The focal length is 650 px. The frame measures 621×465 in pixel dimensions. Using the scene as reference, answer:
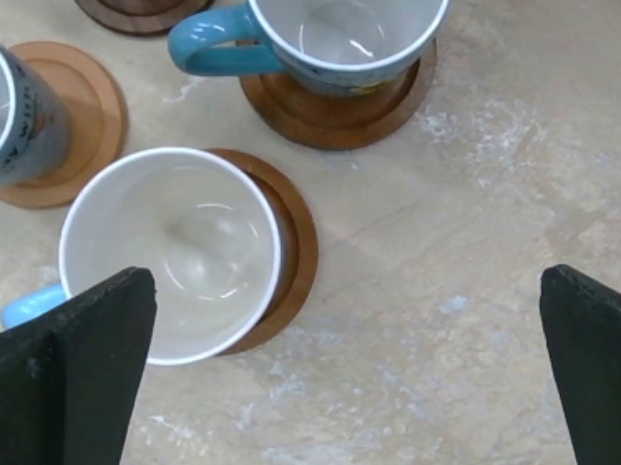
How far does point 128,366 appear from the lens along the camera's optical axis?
0.136 m

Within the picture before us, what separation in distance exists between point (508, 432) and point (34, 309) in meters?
0.251

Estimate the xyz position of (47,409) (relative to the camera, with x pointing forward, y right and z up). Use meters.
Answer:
(0.102, -0.040, -0.027)

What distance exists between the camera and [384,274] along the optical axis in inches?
14.14

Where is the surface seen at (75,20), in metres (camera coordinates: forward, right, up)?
(0.363, -0.130, 0.117)

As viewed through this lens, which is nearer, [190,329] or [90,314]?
[90,314]

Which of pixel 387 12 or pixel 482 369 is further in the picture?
pixel 482 369

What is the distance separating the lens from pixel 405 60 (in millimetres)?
252

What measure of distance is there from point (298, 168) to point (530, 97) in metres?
0.138

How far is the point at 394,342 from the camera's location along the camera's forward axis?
0.359m

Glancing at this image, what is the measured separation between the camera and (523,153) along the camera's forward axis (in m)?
0.360

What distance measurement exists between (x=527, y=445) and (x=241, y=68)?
25.2 centimetres

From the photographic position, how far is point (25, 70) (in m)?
0.286

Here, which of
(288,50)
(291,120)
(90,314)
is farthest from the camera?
(291,120)

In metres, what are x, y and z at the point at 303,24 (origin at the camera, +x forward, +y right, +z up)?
(0.346, -0.004, 0.112)

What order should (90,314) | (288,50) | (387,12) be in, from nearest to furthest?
(90,314), (288,50), (387,12)

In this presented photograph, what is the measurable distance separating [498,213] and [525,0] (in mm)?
123

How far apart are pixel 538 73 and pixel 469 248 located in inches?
4.22

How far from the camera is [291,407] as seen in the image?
359 millimetres

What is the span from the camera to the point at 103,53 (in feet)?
1.189

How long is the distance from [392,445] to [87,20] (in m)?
0.288

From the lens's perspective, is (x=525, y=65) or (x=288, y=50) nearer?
(x=288, y=50)

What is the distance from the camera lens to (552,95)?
0.360m
